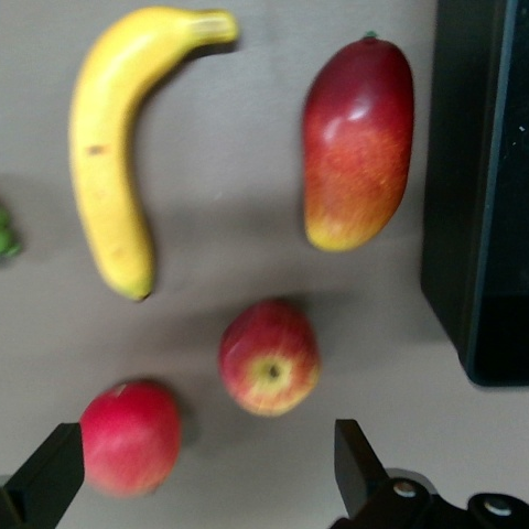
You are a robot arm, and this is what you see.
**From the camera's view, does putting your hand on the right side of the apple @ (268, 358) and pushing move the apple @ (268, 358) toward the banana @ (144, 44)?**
Yes

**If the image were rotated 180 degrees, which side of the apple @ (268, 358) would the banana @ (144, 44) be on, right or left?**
Right

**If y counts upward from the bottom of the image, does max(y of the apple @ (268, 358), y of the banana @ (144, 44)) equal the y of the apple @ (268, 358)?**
No

